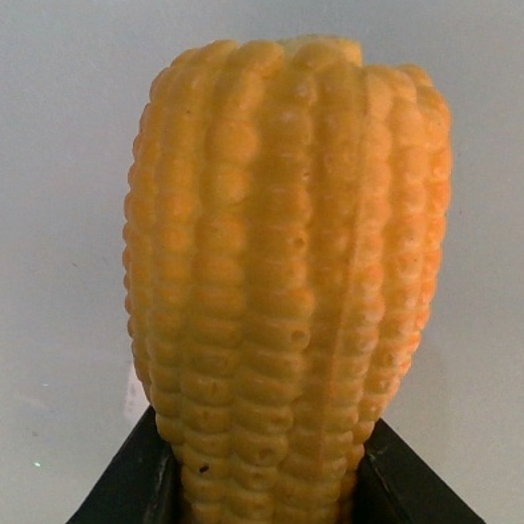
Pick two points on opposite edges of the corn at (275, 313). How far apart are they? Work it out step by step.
Physical span ≈ 4.2 cm
Edge pixels: (128, 313), (428, 313)
Apparent span = 428 − 128 = 300 px
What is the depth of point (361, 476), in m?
0.075
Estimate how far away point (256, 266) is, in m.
0.065
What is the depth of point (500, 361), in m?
0.165
